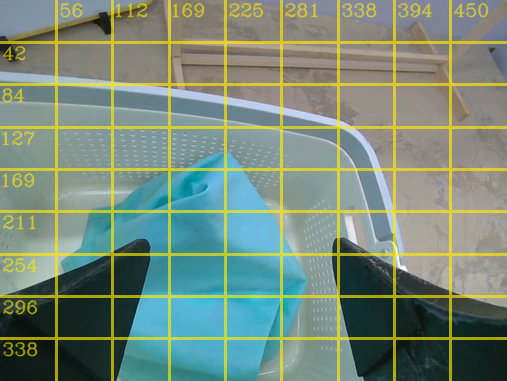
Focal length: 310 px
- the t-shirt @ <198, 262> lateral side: left
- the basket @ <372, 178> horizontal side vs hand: right
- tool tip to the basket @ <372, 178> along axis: 126 millimetres
